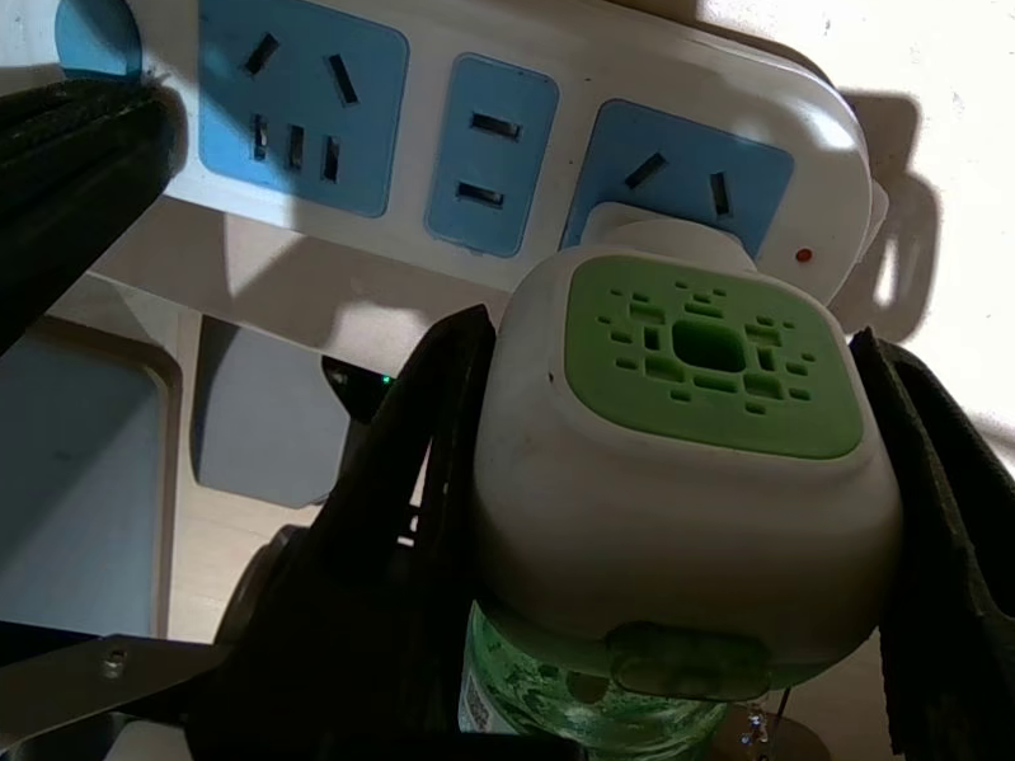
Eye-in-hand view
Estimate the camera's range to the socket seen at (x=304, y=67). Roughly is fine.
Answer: 14 cm
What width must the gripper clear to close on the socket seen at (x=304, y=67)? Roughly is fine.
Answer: 4 cm
